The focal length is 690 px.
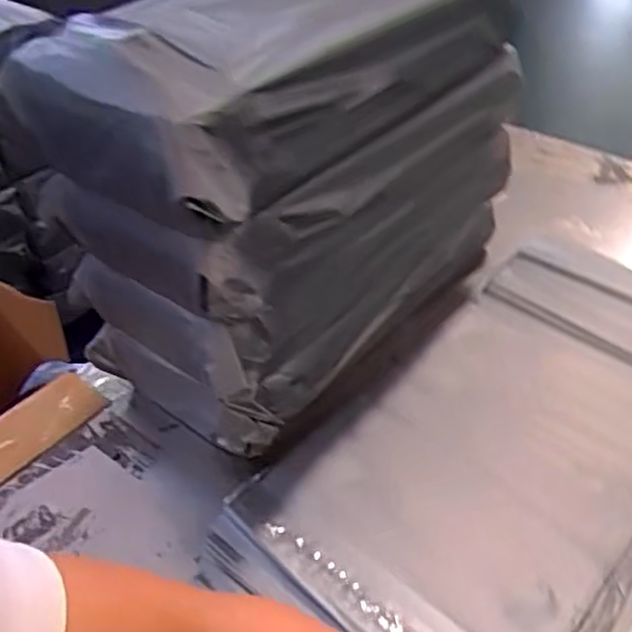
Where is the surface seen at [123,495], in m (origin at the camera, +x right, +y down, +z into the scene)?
(-0.216, 0.205, 0.797)

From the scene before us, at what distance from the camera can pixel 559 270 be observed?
3.284 feet

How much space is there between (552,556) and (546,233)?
2.031 ft

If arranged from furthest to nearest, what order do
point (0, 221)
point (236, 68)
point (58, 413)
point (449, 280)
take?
1. point (0, 221)
2. point (449, 280)
3. point (58, 413)
4. point (236, 68)

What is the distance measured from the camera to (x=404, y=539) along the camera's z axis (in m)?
0.69

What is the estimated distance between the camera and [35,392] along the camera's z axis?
0.90 meters

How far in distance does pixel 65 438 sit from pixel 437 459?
441 mm

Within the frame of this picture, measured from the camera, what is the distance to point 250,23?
24.88 inches

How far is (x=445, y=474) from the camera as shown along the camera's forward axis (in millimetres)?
739

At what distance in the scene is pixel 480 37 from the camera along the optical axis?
80.6 centimetres

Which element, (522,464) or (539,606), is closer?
(539,606)

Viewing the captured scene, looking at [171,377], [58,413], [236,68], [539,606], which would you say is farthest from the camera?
[58,413]

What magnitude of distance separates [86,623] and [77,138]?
0.42 metres

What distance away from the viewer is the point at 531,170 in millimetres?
1230

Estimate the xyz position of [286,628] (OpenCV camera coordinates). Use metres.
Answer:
(-0.014, 0.154, 0.333)

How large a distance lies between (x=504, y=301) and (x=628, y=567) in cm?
43.1

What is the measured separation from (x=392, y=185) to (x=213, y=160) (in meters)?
0.28

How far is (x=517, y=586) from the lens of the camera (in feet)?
2.10

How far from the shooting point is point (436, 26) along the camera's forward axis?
29.07 inches

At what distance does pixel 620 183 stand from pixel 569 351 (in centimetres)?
46.7

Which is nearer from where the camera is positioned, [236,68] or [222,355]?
[236,68]

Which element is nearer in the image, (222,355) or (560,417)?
(222,355)

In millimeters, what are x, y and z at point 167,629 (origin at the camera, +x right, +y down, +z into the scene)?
(-69, 147, 323)
